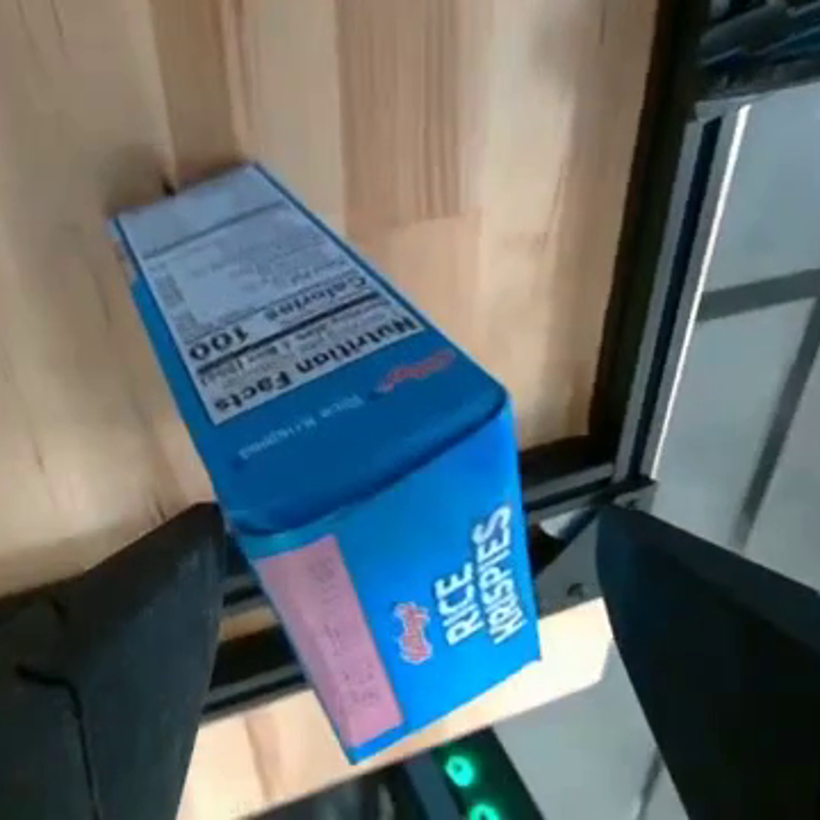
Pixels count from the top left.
> To aim at the black frame rail at pixel <682, 272>, where should the TCP go, across and up or down (centimeters)? Roughly is fine.
right by 10cm; up by 1cm
> Is the blue cereal box at pixel <317, 433> on the gripper's line, within 5cm? Reply YES or NO.
YES
